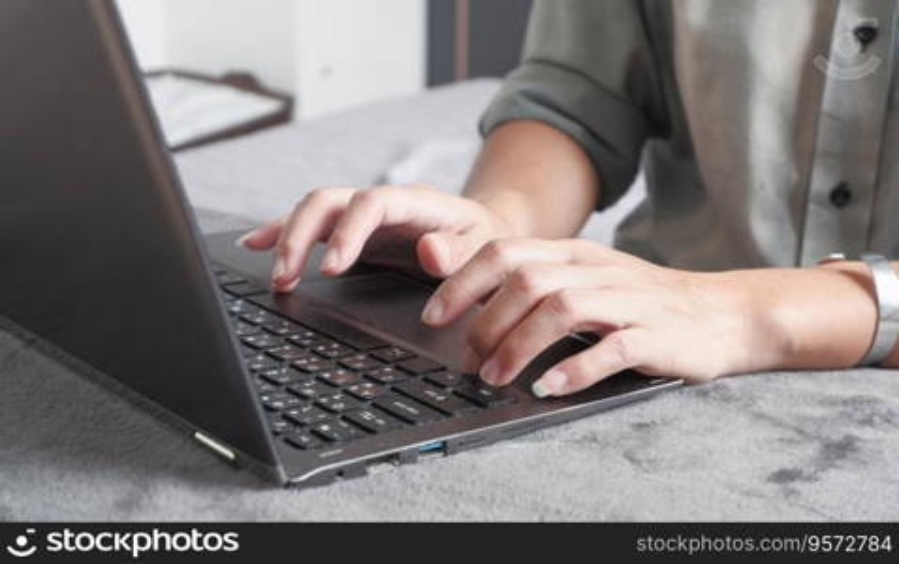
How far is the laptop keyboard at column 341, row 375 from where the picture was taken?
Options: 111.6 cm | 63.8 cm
111.6 cm
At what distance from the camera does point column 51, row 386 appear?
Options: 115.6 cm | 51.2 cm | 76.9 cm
115.6 cm
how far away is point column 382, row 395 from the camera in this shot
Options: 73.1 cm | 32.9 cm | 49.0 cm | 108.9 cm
108.9 cm
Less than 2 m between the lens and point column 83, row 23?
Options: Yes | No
Yes
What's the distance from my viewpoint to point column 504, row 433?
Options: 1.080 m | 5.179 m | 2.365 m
1.080 m
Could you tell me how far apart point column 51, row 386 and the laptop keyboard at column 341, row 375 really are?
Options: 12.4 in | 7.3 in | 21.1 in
7.3 in
